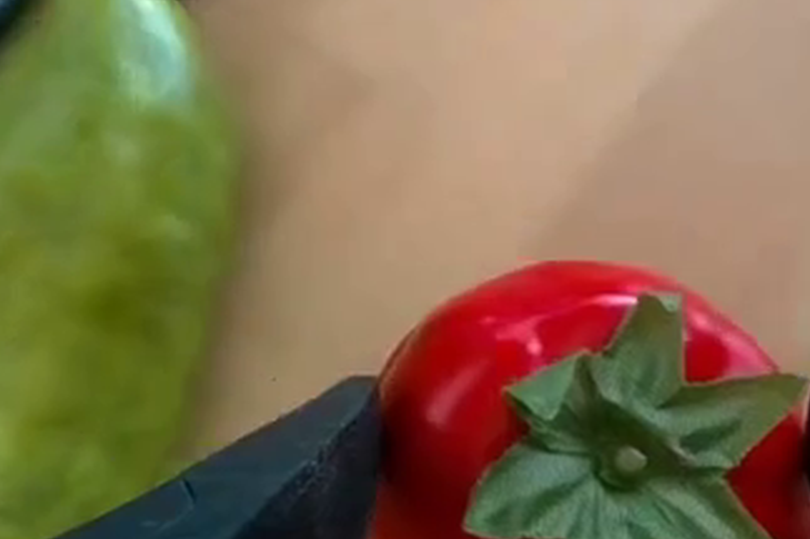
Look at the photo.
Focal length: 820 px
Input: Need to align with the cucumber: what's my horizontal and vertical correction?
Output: left: 9.7 cm; up: 0.9 cm
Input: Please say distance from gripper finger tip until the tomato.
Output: roughly 1.9 cm
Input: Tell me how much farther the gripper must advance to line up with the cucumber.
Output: roughly 3.3 cm
